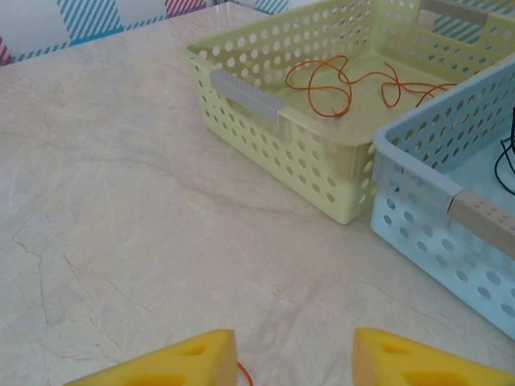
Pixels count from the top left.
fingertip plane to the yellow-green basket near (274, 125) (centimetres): 20.3
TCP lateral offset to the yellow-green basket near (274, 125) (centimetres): 1.2 left
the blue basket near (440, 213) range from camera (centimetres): 21.4
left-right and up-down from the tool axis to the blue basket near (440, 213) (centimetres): 8.3 right; 2.7 down
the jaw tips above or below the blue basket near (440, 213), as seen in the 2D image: below
